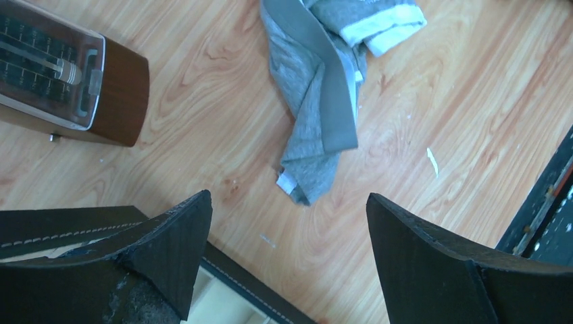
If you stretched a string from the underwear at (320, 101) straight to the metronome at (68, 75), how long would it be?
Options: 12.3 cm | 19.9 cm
19.9 cm
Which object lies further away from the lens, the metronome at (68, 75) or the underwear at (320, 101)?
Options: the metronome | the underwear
the underwear
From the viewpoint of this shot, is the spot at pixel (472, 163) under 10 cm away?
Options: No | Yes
No
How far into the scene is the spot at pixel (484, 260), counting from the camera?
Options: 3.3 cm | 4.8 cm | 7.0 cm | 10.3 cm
7.0 cm
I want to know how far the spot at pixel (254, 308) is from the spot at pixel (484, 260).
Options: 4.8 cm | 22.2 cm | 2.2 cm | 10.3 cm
22.2 cm
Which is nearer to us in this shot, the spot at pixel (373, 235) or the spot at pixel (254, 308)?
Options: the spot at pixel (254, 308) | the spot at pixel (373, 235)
the spot at pixel (373, 235)
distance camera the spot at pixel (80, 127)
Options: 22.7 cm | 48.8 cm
22.7 cm
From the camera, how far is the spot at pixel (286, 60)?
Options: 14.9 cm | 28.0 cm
28.0 cm
